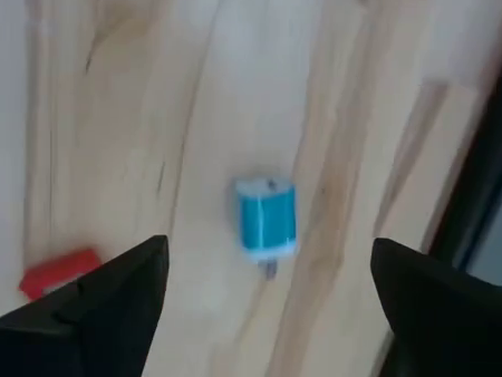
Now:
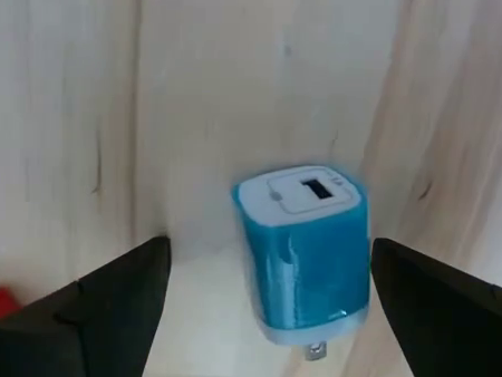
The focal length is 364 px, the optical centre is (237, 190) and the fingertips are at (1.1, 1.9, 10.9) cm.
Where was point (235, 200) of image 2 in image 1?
[229, 187]
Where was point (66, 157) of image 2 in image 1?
[144, 171]
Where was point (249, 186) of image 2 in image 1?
[240, 182]
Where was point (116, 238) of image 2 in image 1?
[164, 215]
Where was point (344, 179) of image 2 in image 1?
[284, 181]
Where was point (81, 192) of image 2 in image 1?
[148, 190]
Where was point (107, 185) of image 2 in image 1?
[164, 186]
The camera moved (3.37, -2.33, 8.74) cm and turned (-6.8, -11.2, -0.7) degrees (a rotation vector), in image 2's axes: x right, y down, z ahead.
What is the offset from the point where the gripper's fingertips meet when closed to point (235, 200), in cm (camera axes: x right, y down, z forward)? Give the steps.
In image 1: (229, 187)
Lens distortion: small
With the camera's turn undone = (229, 187) rotated by (6.8, 11.2, 0.7) degrees = (301, 143)
Parallax in x = 301 - 235 = 66 px
Pixels from centre = 301 - 237 = 64 px
Depth = (focal length * move right - pixels from centre * move ahead) / parallax = (364 * 3.37 - 64 * 8.74) / 66 = (1226.68 - 559.36) / 66 = 667.32 / 66 = 10.1 cm
Right of the camera = (x - centre x) * depth / focal length = (235 - 237) * 10.1 / 364 = -0.1 cm
Down from the camera = (y - centre y) * depth / focal length = (200 - 190) * 10.1 / 364 = 0.3 cm
From the fingertips = (right, down, depth) - fingertips = (-0.1, 0.3, 10.1) - (1.1, 1.9, 10.9) = (-1.2, -1.6, -0.8) cm
Between the fingers? maybe
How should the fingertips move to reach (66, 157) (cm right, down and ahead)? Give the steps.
In image 1: (144, 171)
Lens distortion: small
With the camera's turn undone = (144, 171) rotated by (6.8, 11.2, 0.7) degrees = (217, 128)
Parallax in x = 217 - 66 = 151 px
Pixels from centre = 217 - 237 = -20 px
Depth = (focal length * move right - pixels from centre * move ahead) / parallax = (364 * 3.37 - (-20) * 8.74) / 151 = (1226.68 - (-174.8)) / 151 = 1401.48 / 151 = 9.3 cm
Right of the camera = (x - centre x) * depth / focal length = (66 - 237) * 9.3 / 364 = -4.4 cm
Down from the camera = (y - centre y) * depth / focal length = (157 - 190) * 9.3 / 364 = -0.8 cm
From the fingertips = (right, down, depth) - fingertips = (-4.4, -0.8, 9.3) - (1.1, 1.9, 10.9) = (-5.5, -2.7, -1.6) cm
Between the fingers? no
